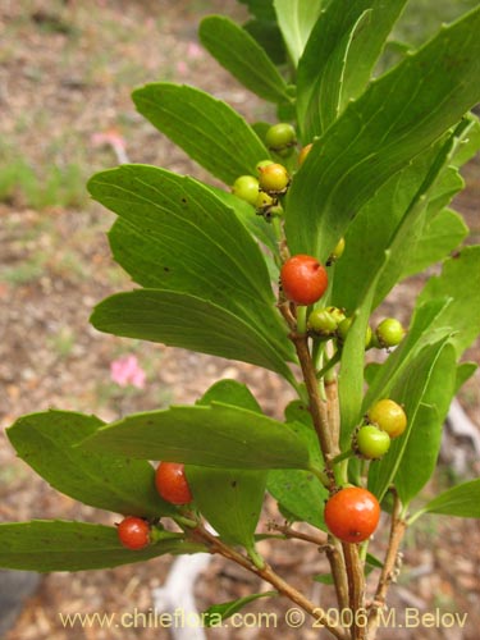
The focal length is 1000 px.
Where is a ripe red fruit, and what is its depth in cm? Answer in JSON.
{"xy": [352, 515], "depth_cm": 15.0}
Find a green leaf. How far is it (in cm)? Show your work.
Pixel: (205, 439)
Endpoints: (87, 439), (307, 449)
Size in pixels = √((307 − 87)² + (449 − 439)²) = 220 px
Actual size ≈ 3.0 cm
Depth = focal length × actual size / size in pixels = 1000 × 3.0 / 220 = 13.6 cm
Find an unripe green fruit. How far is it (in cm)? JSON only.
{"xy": [388, 417], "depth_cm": 15.4}
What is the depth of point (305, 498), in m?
0.18
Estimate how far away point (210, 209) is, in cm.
14.2
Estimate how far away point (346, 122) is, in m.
0.13
